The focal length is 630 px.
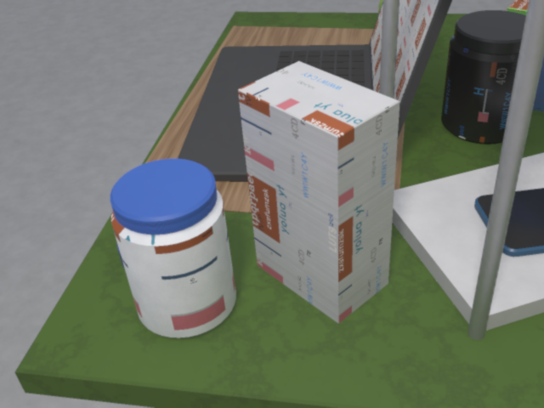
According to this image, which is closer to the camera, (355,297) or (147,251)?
(147,251)

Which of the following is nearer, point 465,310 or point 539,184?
point 465,310

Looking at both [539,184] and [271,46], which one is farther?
[271,46]

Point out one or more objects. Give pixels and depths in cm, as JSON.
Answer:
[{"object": "jar", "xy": [481, 75], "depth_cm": 60.5}, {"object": "box", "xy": [321, 184], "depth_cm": 40.7}]

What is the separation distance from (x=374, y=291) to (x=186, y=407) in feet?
0.547

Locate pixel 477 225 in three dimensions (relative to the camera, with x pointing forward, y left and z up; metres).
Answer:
(0.526, -0.174, -0.018)

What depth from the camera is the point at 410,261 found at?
522 mm

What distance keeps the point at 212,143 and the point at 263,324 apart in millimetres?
252

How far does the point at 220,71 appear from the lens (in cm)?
80.4

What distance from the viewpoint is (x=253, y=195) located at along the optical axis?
0.481 metres

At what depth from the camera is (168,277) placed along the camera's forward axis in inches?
16.88

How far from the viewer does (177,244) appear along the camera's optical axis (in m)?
0.412

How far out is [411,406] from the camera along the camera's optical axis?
0.413 m

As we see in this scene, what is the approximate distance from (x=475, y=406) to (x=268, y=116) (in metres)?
0.236

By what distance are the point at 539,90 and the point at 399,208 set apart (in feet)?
0.861

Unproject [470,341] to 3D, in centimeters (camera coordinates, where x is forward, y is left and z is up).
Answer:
(45.2, -14.4, -10.0)

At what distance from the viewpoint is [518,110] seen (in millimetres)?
337

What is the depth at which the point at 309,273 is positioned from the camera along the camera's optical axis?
0.471 meters
